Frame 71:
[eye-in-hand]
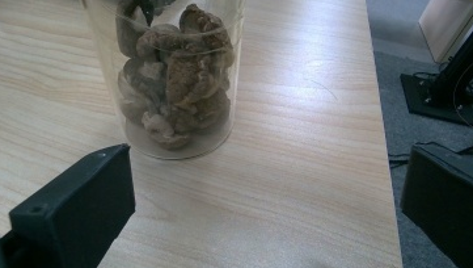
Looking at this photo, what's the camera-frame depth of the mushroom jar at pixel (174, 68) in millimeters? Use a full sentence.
The mushroom jar at pixel (174, 68) appears at a camera distance of 115 mm.

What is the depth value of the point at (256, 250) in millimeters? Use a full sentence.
The point at (256, 250) appears at a camera distance of 119 mm.

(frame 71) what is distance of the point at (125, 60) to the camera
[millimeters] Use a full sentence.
As far as I can tell, the point at (125, 60) is 114 mm from the camera.

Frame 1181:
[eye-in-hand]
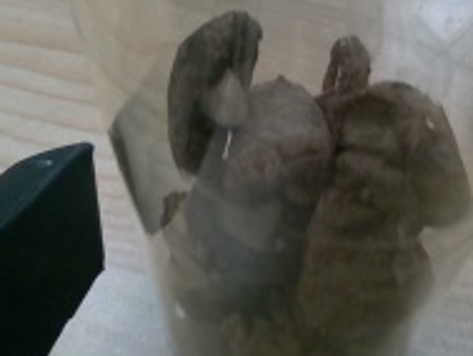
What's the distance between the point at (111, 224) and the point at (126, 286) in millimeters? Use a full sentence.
The distance separating the point at (111, 224) and the point at (126, 286) is roughly 19 mm.

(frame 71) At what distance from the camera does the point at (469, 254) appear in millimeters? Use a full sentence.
The z-distance from the camera to the point at (469, 254) is 67 mm.

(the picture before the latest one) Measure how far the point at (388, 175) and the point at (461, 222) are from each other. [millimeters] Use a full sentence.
The real-world distance between the point at (388, 175) and the point at (461, 222) is approximately 87 mm.

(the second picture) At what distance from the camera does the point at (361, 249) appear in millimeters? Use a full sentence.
The range from the camera to the point at (361, 249) is 85 mm.

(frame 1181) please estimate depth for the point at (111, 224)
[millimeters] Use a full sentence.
The distance between the camera and the point at (111, 224) comes out to 151 mm.

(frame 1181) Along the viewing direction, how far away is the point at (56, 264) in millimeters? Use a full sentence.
Along the camera's viewing axis, the point at (56, 264) is 85 mm out.

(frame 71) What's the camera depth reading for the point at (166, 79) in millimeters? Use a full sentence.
The estimated depth of the point at (166, 79) from the camera is 118 mm.

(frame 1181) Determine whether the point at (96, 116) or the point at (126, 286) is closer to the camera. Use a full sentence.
Comparing the point at (96, 116) with the point at (126, 286), the nearer to the camera is the point at (126, 286).

